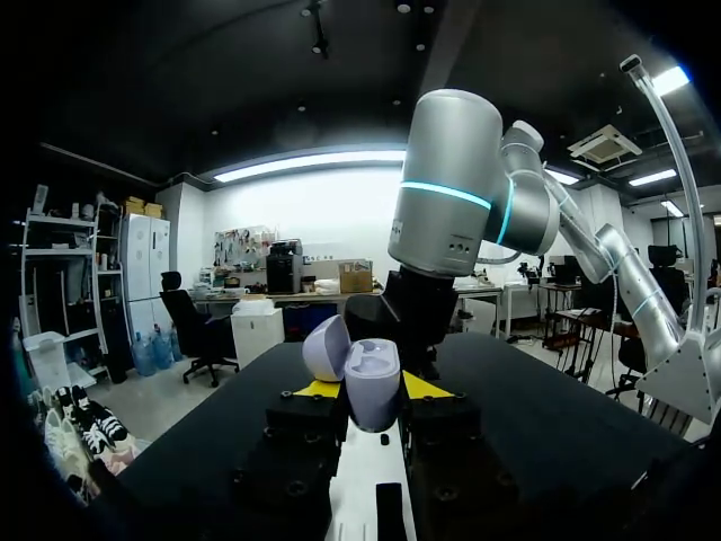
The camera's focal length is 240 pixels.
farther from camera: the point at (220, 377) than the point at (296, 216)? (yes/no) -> No
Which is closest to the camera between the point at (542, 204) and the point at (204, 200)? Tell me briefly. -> Looks like the point at (542, 204).
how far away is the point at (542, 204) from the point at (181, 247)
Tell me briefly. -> About 392cm, straight-line.
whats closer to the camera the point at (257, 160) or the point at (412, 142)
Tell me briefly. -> The point at (412, 142), I think.
